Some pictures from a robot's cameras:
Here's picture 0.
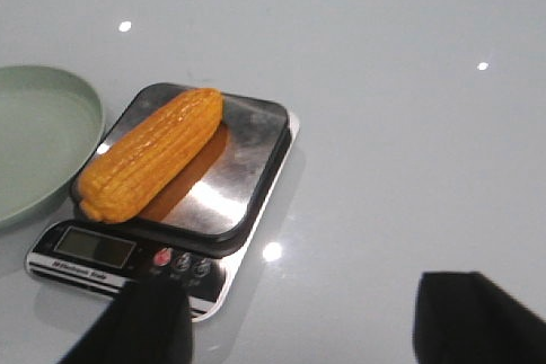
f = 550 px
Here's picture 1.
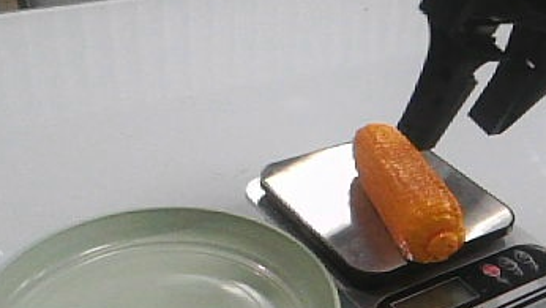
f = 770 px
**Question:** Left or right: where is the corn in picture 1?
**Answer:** Right.

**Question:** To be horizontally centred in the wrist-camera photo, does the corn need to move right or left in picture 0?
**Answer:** Right.

